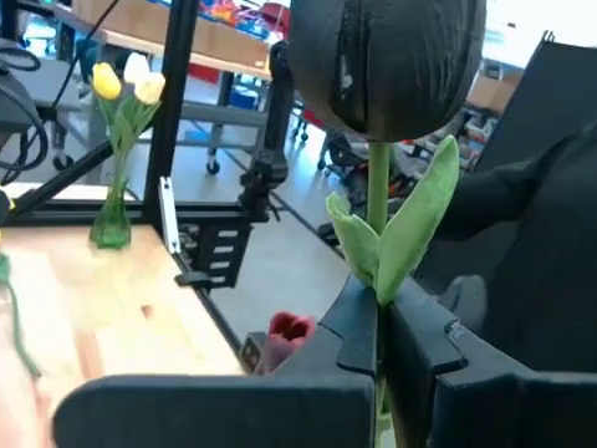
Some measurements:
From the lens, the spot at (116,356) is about 54.0 centimetres away.
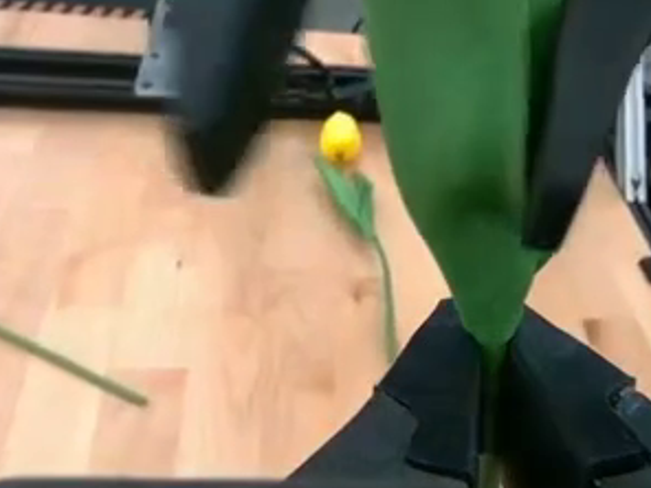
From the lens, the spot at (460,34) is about 7.1 centimetres away.
